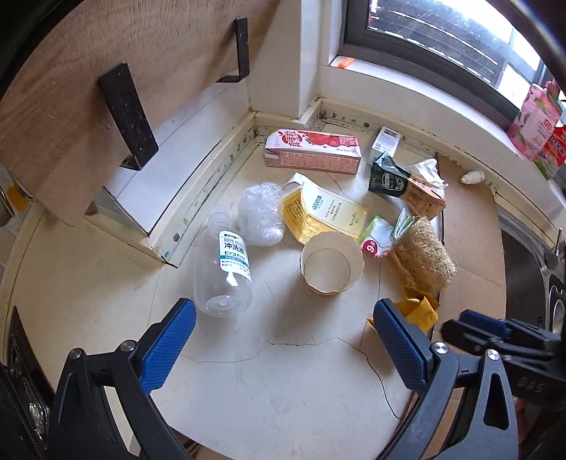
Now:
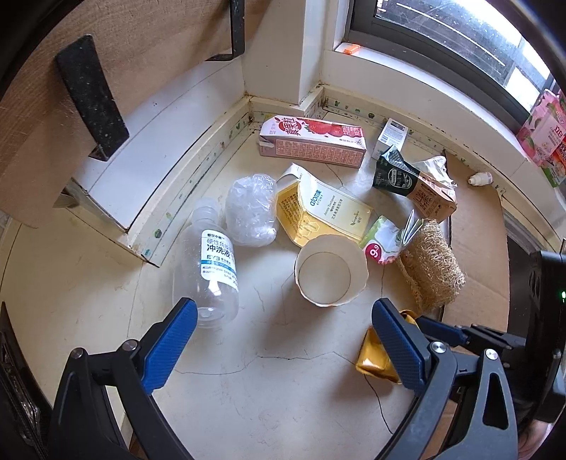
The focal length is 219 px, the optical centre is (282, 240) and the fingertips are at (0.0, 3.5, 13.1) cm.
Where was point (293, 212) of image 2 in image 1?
[298, 215]
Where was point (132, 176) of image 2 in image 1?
[153, 185]
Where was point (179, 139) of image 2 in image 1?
[193, 153]
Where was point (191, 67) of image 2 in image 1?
[204, 88]
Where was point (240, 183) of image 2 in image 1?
[250, 190]
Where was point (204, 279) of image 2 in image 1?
[223, 271]
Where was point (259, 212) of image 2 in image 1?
[268, 214]
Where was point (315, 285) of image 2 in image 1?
[319, 277]
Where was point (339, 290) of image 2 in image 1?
[340, 281]
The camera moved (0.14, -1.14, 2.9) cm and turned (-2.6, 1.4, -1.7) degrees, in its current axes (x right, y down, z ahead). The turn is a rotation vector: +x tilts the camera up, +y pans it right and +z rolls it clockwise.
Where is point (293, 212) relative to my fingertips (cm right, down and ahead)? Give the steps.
Same point in image 1: (298, 215)
Lens distortion: small
Without the rotation = (298, 215) rotated by (2.6, -1.4, 1.7) degrees = (294, 205)
Disparity in y = 205 − 212 = -7 px, too small to triangulate
Depth by eye ≈ 20.8 cm
Right of the camera = (x − centre x) × depth / focal length = (293 − 282) × 20.8 / 219 = 1.0 cm
Down from the camera = (y − centre y) × depth / focal length = (212 − 240) × 20.8 / 219 = -2.7 cm
Offset = (right, down, depth) − fingertips = (1.0, -2.7, 20.8) − (0.0, 3.5, 13.1) = (1.0, -6.2, 7.7) cm
Would the fingertips close on that exact spot? no
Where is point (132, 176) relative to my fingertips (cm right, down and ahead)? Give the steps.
Same point in image 1: (153, 185)
Lens distortion: too large to triangulate
Depth by eye ≈ 16.5 cm
Right of the camera ≈ -14.2 cm
Down from the camera ≈ -6.1 cm
Offset = (right, down, depth) − fingertips = (-14.2, -6.1, 16.5) − (0.0, 3.5, 13.1) = (-14.2, -9.6, 3.4) cm
Would the fingertips close on that exact spot? no
